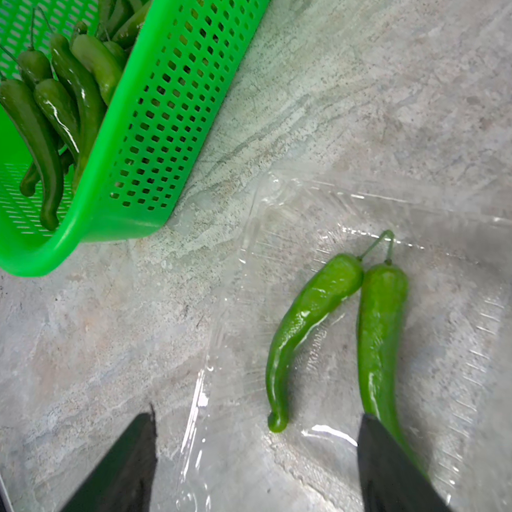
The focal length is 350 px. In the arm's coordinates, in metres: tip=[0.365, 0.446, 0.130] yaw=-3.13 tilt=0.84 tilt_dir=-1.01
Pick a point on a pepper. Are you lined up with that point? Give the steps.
Pepper: pixel (333, 283)
Spot straight below the gripper: (356, 383)
Error right in the picture ≈ -0.008 m
Error up in the picture ≈ 0.045 m
Picture right, in the arm's axes = (cos(yaw), sin(yaw)) = (cos(-3.13), sin(-3.13)) = (-1.000, -0.012)
Picture up, in the arm's axes = (-sin(yaw), cos(yaw)) = (0.012, -1.000)
Move = error right * picture right + error up * picture up = -0.008 * (-1.000, -0.012) + 0.045 * (0.012, -1.000) = (0.009, -0.045) m
New position = tip + move = (0.365, 0.446) + (0.009, -0.045) = (0.374, 0.401) m
Distance to move = sqrt(0.009^2 + (-0.045)^2) = 0.046 m
Lined up (within 0.02 m)? 0.046 >= 0.02, so no
